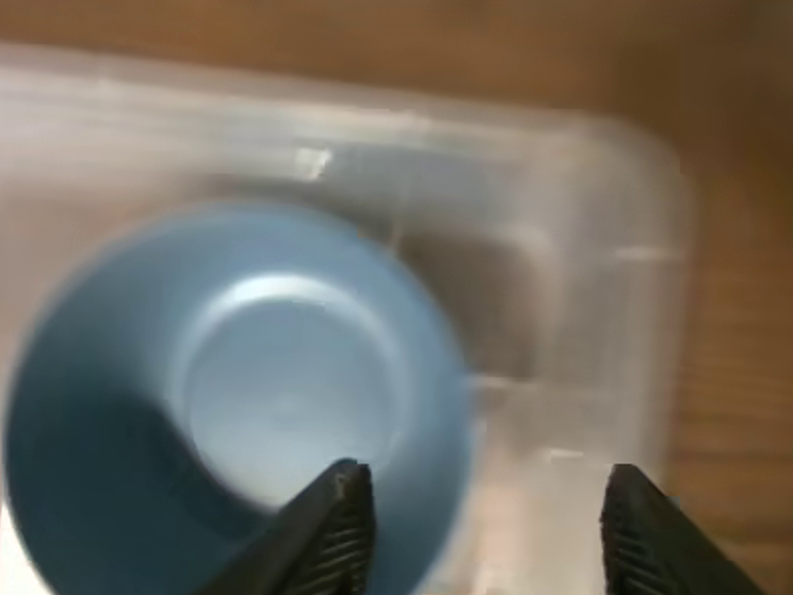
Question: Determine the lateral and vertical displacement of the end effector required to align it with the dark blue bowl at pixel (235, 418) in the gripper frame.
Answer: left by 11.0 centimeters, then down by 10.7 centimeters

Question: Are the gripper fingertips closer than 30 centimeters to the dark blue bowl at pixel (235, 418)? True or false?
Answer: true

